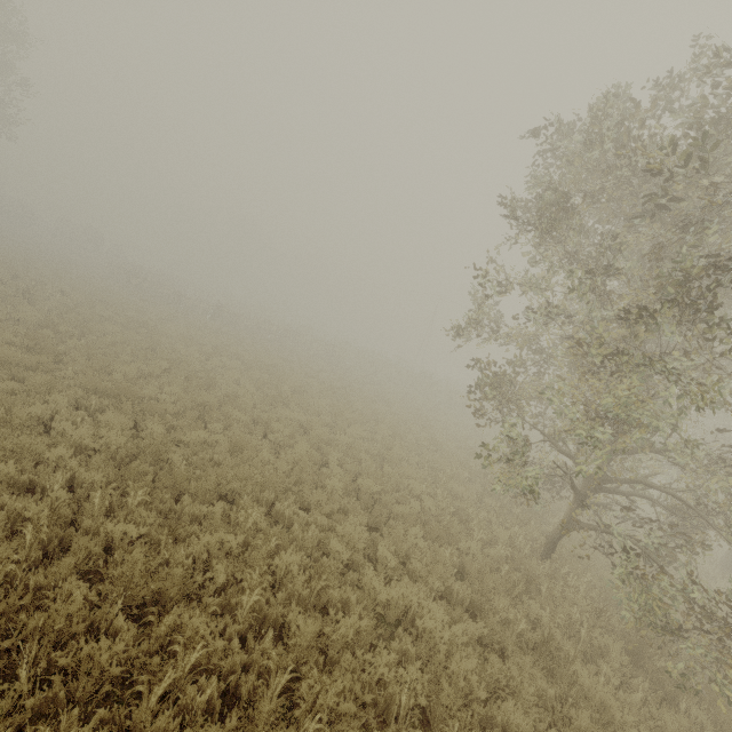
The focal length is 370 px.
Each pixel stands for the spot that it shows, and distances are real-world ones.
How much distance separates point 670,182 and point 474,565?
335 inches

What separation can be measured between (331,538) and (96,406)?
6.68m

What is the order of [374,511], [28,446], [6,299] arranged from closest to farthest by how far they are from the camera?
[28,446]
[374,511]
[6,299]

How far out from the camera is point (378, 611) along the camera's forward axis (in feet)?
18.9

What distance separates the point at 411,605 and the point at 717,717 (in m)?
5.49

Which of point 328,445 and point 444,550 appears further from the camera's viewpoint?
point 328,445

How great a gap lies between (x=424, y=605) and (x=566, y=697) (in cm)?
248

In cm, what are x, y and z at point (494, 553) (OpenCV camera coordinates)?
(305, 443, 868)

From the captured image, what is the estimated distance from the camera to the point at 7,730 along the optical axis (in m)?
3.04

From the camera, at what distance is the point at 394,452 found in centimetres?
1273

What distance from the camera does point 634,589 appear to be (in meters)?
6.64

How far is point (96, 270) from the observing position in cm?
3219

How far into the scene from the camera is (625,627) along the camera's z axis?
7.41 metres

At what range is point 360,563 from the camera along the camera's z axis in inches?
272

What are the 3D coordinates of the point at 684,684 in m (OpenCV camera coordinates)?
(5.65, 5.65, 6.49)

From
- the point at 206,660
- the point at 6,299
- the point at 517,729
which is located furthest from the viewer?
the point at 6,299

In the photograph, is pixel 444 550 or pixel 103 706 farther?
pixel 444 550

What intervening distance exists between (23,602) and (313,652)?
3.20 meters

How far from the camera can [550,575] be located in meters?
8.73

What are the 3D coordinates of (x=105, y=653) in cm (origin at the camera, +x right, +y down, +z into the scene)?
(-261, 289, 368)

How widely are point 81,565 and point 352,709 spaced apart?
146 inches

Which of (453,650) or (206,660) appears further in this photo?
(453,650)

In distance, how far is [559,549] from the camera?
9.79 metres
